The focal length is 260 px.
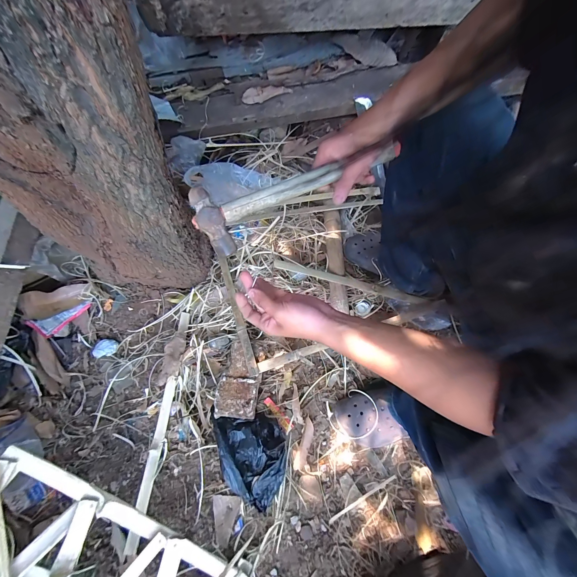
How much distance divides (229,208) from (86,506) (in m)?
0.58

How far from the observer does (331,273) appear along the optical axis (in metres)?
0.68

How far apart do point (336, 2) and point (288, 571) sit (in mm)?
1261

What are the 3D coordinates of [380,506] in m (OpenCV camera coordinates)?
(0.199, 0.470, 0.562)

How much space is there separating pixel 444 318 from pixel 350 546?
0.55m

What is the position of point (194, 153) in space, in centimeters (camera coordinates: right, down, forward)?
(-28.1, -40.3, 77.5)

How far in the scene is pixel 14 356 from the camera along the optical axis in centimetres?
61.6

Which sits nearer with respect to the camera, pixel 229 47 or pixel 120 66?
pixel 120 66

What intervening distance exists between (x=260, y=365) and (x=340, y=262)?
33.6cm

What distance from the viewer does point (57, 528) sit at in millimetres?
452

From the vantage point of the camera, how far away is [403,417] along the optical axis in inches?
19.78

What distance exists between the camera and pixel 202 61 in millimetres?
833

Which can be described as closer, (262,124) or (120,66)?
(120,66)

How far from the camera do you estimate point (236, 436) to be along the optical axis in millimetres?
603

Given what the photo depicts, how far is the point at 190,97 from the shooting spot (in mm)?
811

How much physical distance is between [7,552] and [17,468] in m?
0.12

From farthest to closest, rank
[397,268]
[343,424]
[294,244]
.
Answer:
[294,244], [397,268], [343,424]

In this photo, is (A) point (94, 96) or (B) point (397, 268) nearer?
(A) point (94, 96)

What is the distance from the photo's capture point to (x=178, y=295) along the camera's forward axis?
69.9 centimetres

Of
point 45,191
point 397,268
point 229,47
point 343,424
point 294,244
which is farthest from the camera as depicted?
point 229,47

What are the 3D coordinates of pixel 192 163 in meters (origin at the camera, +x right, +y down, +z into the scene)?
(-0.299, -0.389, 0.813)

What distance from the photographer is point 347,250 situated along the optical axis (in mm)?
724

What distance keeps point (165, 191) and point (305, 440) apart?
23.46 inches
